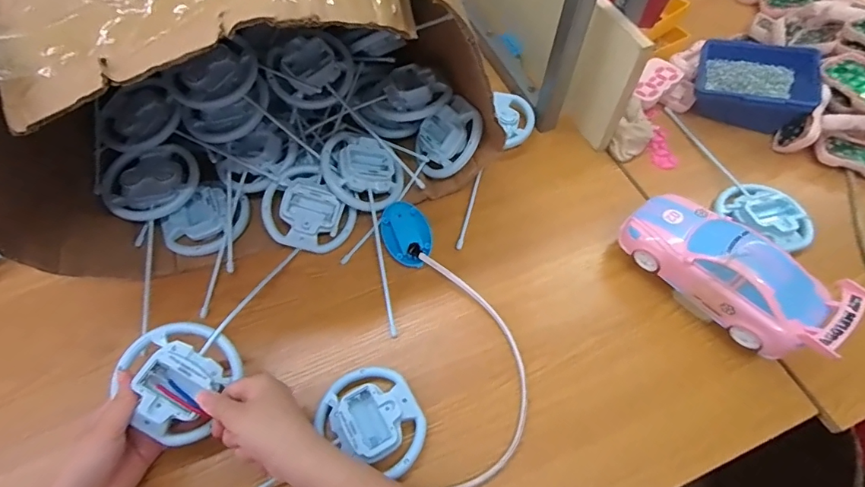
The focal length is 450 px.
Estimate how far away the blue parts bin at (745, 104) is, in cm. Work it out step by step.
Endpoints: (694, 86), (822, 86)
Physical size ≈ 17.6 cm
Size in pixels = 822 - 694 = 128 px
Depth = focal length · physical size / size in pixels = 450 · 17.6 / 128 = 61.9 cm
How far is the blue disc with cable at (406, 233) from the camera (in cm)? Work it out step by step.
Endpoints: (406, 202), (406, 267)
Physical size ≈ 7.4 cm
Size in pixels = 267 - 202 = 65 px
Depth = focal length · physical size / size in pixels = 450 · 7.4 / 65 = 51.2 cm
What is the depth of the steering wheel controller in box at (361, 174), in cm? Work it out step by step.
Endpoints: (321, 171), (403, 171)
Physical size ≈ 9.6 cm
Size in pixels = 403 - 321 = 82 px
Depth = focal length · physical size / size in pixels = 450 · 9.6 / 82 = 52.7 cm
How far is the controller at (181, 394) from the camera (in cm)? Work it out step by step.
Endpoints: (206, 325), (144, 434)
Physical size ≈ 11.2 cm
Size in pixels = √((206 - 144)² + (434 - 325)²) = 125 px
Depth = focal length · physical size / size in pixels = 450 · 11.2 / 125 = 40.3 cm
